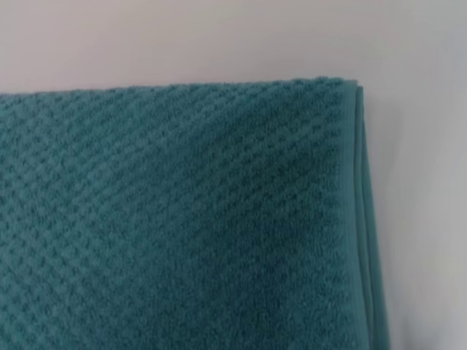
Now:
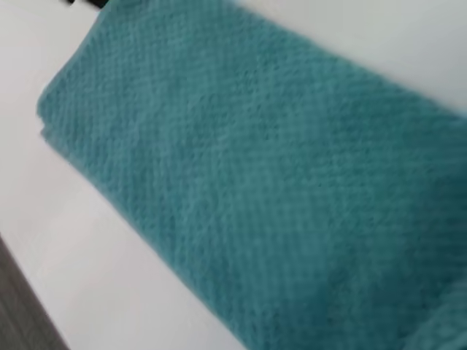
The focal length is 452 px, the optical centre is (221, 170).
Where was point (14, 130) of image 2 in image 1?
out of view
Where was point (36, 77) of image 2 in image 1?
out of view
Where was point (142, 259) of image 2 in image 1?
out of view
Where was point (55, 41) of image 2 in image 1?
out of view
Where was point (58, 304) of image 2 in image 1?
out of view
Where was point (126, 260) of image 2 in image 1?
out of view
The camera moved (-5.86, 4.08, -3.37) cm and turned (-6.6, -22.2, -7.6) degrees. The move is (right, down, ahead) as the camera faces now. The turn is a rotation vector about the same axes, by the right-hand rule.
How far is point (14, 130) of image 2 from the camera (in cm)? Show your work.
In image 1: out of view, so can't triangulate
Depth ≈ 38.1 cm
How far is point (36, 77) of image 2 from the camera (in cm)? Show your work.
In image 1: out of view, so can't triangulate
Depth ≈ 38.5 cm
